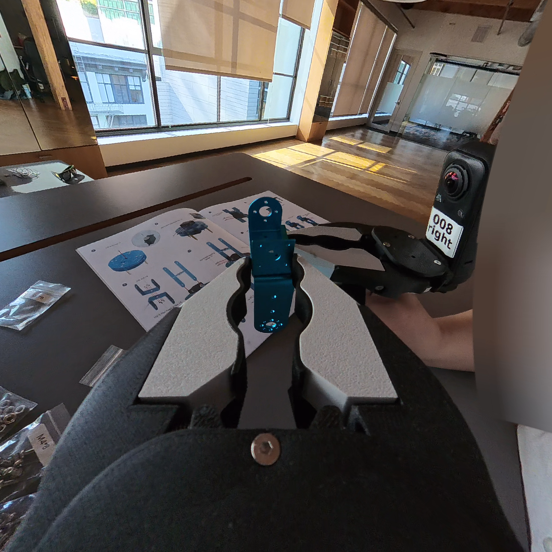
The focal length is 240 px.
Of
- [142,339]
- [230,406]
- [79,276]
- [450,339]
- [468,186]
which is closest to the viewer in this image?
[142,339]

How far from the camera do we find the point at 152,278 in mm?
317

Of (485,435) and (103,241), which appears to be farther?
(103,241)

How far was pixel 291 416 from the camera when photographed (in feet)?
0.726

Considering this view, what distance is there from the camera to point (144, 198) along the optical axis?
1.564ft

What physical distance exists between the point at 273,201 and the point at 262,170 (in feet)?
2.072

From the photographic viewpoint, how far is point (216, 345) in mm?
78

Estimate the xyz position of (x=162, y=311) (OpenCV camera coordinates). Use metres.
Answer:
(-0.134, 0.042, 0.284)

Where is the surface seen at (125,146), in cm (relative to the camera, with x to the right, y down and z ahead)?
(-182.5, -155.9, 293.5)

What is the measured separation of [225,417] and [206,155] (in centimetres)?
453.4

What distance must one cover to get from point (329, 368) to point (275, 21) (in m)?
5.745

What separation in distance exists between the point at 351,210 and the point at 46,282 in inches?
23.04

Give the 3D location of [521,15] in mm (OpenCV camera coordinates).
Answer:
(4941, -5232, 5007)

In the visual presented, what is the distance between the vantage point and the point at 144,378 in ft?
0.221

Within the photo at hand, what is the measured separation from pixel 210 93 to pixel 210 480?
5042mm

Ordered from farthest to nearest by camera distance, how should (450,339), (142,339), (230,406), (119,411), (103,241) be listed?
(103,241), (450,339), (230,406), (142,339), (119,411)

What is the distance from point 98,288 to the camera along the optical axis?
29.3 centimetres

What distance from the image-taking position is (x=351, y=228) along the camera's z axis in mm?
230

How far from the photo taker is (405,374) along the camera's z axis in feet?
0.225

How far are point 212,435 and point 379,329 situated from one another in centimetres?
6.1

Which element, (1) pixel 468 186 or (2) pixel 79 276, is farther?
(2) pixel 79 276

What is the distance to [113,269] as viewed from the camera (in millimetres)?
319

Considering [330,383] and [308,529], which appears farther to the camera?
[330,383]
